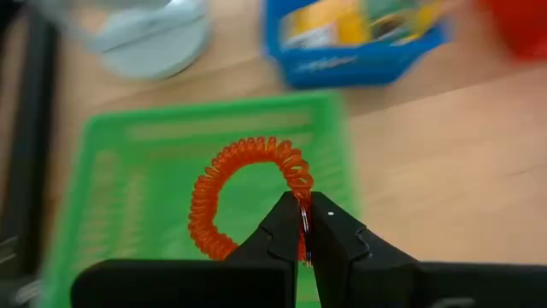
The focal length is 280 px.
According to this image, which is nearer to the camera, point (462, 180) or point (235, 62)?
point (462, 180)

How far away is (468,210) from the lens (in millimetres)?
184

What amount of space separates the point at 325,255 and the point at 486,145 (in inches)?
7.43

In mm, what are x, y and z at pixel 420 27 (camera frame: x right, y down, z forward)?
(95, -85, 181)

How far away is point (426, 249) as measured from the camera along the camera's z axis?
6.95 inches

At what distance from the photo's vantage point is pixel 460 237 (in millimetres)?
178

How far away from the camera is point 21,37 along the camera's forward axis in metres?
0.26

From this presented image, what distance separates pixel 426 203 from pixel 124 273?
19.6 cm

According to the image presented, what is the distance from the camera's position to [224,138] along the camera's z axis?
190mm

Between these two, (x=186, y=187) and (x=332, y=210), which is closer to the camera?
(x=332, y=210)

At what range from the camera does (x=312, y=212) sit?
90 mm

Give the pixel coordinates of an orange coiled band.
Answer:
(248, 197)

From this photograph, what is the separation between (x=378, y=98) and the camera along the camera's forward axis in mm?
220

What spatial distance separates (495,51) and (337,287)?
262 mm

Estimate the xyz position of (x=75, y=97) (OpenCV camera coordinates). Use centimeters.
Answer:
(-18.0, -5.4, 24.6)

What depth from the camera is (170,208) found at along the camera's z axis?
19.9 centimetres

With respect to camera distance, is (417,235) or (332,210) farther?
(417,235)

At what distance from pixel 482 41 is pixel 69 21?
0.39 meters
